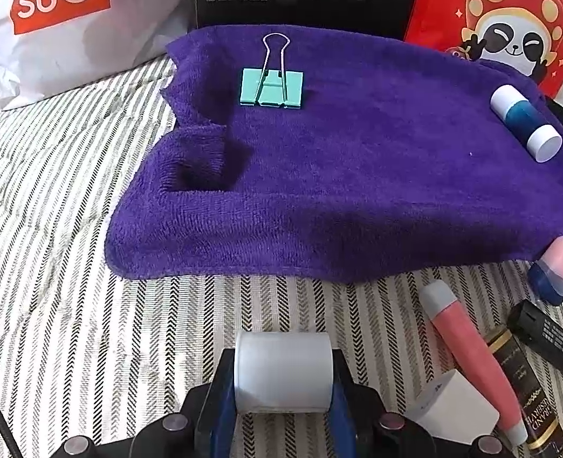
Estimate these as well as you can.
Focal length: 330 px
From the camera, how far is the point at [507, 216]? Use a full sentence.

The point at [507, 216] appears at a camera distance of 5.2 in.

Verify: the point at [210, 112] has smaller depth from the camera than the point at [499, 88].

Yes.

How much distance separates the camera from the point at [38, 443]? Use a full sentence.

From where the picture was taken, the point at [38, 443] is about 3.5 in away.

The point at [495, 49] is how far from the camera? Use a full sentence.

The point at [495, 49] is at a depth of 10.3 in.

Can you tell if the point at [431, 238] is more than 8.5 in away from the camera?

No.

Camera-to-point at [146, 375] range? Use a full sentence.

The depth at the point at [146, 375] is 4.5 in.

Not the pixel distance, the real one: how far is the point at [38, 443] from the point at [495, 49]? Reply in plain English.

Straight-line distance, the point at [38, 443] to the point at [495, 49]: 18.5 in.

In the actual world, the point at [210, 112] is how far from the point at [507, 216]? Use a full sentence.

The direct distance between the point at [210, 112] and the point at [507, 216] works out to 6.5 in.

